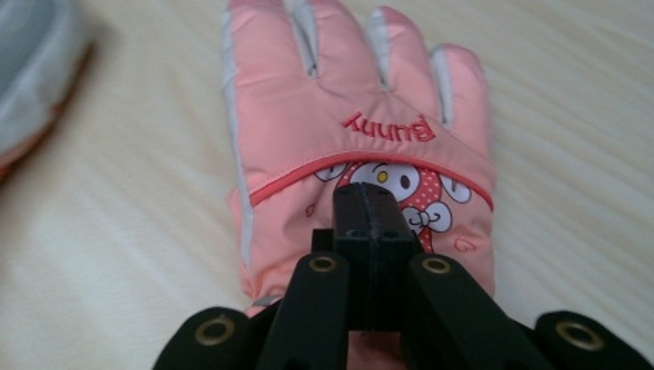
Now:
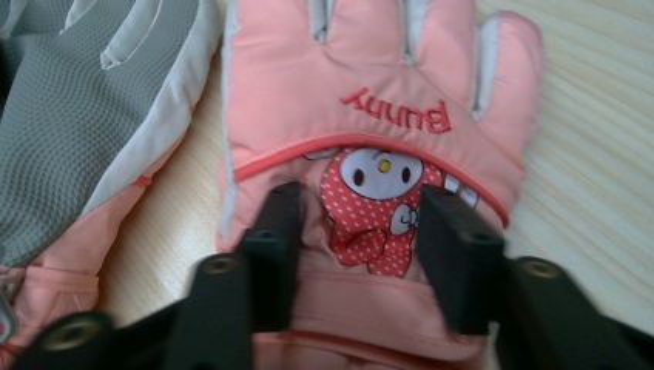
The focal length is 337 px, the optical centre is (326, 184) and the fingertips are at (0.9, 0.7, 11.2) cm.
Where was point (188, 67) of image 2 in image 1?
[44, 70]
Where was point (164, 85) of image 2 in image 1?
[12, 86]
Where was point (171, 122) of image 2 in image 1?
[24, 119]
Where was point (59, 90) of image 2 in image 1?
out of view
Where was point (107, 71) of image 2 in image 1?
out of view
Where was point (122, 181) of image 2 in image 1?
out of view
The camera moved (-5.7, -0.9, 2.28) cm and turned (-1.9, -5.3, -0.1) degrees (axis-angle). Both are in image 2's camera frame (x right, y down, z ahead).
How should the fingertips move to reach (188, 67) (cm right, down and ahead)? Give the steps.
Match in image 1: (44, 70)
Lens distortion: small
Without the rotation = (44, 70) rotated by (1.9, 5.3, 0.1) degrees = (91, 65)
Parallax in x = 91 - 188 = -97 px
Pixels from centre = 91 - 326 = -235 px
Depth = (focal length × move right - pixels from centre × move ahead) / parallax = (337 × (-5.7) - (-235) × 2.28) / (-97) = (-1920.9 - (-535.8)) / (-97) = -1385.1 / (-97) = 14.3 cm
Right of the camera = (x - centre x) × depth / focal length = (188 - 326) × 14.3 / 337 = -5.9 cm
Down from the camera = (y - centre y) × depth / focal length = (67 - 184) × 14.3 / 337 = -5.0 cm
From the fingertips = (right, down, depth) - fingertips = (-5.9, -5.0, 14.3) - (0.9, 0.7, 11.2) = (-6.8, -5.7, 3.1) cm
Between the fingers? no
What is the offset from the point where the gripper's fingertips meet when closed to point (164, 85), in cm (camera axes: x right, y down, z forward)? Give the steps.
Match in image 1: (12, 86)
Lens distortion: small
Without the rotation = (12, 86) rotated by (1.9, 5.3, 0.1) degrees = (63, 81)
Parallax in x = 63 - 164 = -101 px
Pixels from centre = 63 - 326 = -263 px
Depth = (focal length × move right - pixels from centre × move ahead) / parallax = (337 × (-5.7) - (-263) × 2.28) / (-101) = (-1920.9 - (-599.64)) / (-101) = -1321.26 / (-101) = 13.1 cm
Right of the camera = (x - centre x) × depth / focal length = (164 - 326) × 13.1 / 337 = -6.3 cm
Down from the camera = (y - centre y) × depth / focal length = (85 - 184) × 13.1 / 337 = -3.8 cm
From the fingertips = (right, down, depth) - fingertips = (-6.3, -3.8, 13.1) - (0.9, 0.7, 11.2) = (-7.2, -4.5, 1.9) cm
Between the fingers? no
